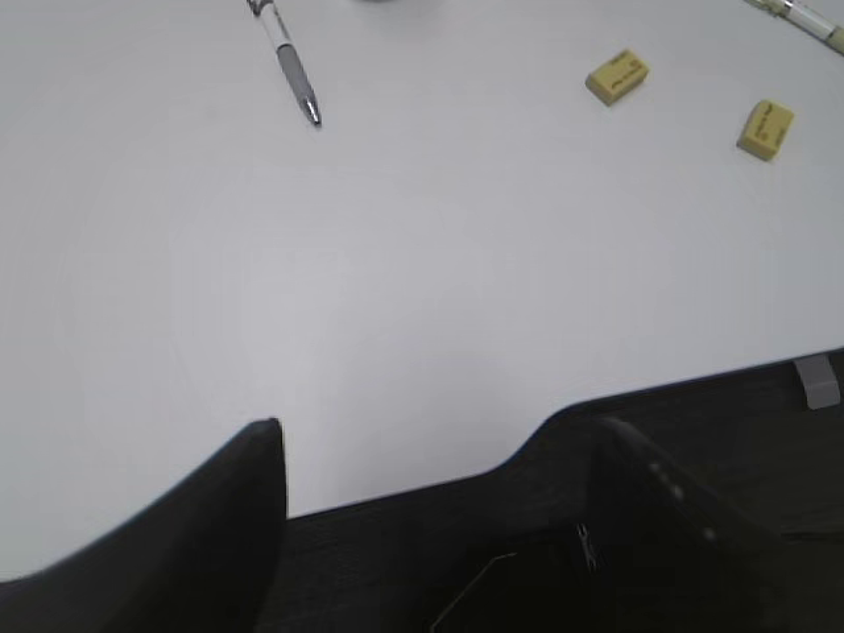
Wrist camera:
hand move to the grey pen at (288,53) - Left 3 inches, up 3 inches, forward 12 inches.
